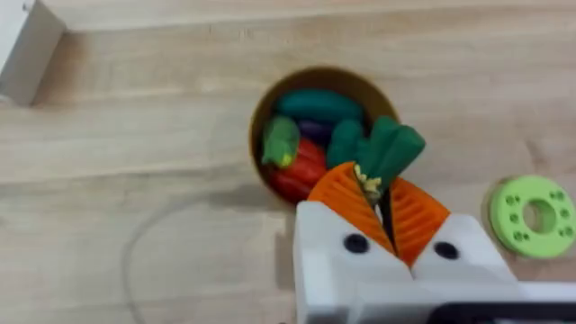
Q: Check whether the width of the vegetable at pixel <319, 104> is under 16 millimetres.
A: No
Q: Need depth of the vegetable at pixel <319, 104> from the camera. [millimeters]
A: Roughly 317 millimetres
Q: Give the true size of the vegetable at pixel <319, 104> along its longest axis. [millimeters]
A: Roughly 85 millimetres
